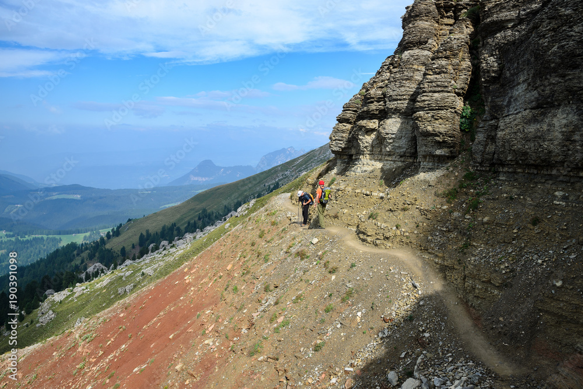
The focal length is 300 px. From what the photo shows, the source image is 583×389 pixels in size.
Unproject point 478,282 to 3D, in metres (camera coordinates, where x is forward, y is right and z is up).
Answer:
(13.60, 8.57, -4.03)

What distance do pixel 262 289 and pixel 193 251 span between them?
46.5 m

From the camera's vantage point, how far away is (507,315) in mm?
11805

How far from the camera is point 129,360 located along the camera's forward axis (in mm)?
26531

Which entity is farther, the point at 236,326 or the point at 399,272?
the point at 236,326

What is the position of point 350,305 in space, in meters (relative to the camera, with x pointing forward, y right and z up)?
(16.67, 3.28, -6.24)

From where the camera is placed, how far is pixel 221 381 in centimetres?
1712

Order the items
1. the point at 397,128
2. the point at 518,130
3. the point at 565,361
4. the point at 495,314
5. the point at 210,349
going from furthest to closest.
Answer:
the point at 397,128 > the point at 210,349 > the point at 518,130 > the point at 495,314 > the point at 565,361

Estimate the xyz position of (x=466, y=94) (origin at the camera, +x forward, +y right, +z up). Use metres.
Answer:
(21.34, 12.57, 7.15)

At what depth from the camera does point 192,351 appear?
2141 centimetres

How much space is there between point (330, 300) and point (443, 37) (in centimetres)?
2318

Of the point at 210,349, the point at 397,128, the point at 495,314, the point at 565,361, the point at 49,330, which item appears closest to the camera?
the point at 565,361

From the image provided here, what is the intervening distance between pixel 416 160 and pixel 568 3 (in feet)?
40.2

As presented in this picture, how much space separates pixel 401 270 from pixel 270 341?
28.6ft

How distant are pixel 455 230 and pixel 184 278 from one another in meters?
32.3

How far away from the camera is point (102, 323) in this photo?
127ft

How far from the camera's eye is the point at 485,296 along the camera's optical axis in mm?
13188

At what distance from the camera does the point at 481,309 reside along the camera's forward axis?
1303 cm

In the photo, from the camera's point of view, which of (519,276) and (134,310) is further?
(134,310)

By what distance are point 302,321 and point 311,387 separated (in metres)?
4.05

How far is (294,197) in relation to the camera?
40.8 m

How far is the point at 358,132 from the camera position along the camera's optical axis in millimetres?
28234

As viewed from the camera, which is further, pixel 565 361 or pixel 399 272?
pixel 399 272
